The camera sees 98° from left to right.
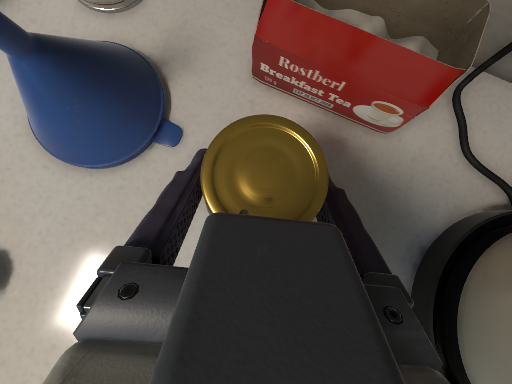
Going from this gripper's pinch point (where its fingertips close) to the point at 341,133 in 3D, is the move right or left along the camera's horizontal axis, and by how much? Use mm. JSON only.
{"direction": "right", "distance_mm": 76}

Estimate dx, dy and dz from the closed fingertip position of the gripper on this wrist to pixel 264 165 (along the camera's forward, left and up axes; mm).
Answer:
(-68, 0, -8)

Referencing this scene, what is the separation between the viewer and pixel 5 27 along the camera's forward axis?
0.372 feet

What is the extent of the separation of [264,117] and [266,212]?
0.043 m

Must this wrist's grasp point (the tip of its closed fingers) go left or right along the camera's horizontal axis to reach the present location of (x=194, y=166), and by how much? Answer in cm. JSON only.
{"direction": "left", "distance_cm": 4.1}

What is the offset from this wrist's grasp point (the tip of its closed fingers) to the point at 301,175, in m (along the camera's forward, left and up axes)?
(-0.067, -0.017, -0.013)

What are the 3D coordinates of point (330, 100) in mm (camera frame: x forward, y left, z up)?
(189, -63, 78)

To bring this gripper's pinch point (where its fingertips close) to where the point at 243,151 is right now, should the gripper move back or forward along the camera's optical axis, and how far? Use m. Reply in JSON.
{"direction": "back", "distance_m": 0.067}

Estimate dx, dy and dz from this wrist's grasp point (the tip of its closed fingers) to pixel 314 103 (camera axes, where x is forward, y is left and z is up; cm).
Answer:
(3.6, -5.0, 6.0)

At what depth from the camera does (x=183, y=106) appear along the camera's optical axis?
203 millimetres

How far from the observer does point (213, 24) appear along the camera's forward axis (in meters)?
0.212

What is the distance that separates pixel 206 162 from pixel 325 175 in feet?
0.174

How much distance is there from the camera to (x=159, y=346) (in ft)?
0.153

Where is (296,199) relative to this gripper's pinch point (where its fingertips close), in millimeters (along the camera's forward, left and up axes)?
(-68, -15, -23)

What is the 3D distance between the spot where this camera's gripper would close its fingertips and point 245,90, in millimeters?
85

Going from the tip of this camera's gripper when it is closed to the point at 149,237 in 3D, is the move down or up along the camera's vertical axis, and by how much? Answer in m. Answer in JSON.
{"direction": "down", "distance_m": 0.037}

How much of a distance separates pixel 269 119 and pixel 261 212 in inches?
1.66

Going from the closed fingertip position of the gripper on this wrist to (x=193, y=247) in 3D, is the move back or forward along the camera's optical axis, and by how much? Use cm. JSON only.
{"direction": "forward", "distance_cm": 2.3}

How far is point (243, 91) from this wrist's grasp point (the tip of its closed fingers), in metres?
0.084

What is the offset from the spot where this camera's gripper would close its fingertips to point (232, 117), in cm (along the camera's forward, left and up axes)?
(3.6, 2.5, 4.8)
